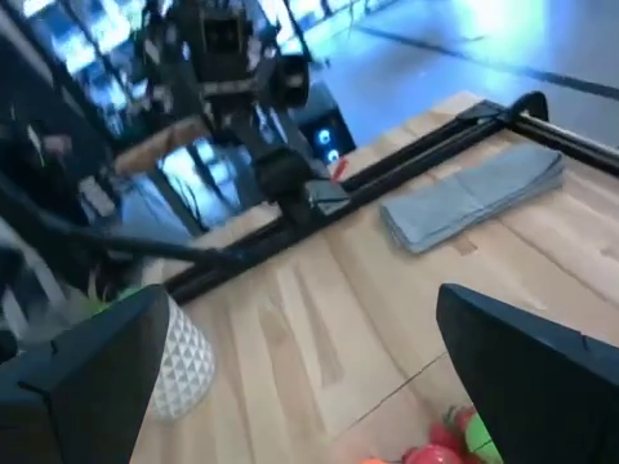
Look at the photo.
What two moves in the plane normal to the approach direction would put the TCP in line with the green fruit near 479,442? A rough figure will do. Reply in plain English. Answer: Jog 148 millimeters right and 213 millimeters down.
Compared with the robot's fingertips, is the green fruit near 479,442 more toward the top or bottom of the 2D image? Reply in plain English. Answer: The green fruit near 479,442 is nearer the bottom of the 2D image than the robot's fingertips.
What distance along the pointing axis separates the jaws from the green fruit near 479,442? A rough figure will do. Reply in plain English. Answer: I'd say 150 millimeters.
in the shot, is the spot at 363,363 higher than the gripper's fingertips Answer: No.
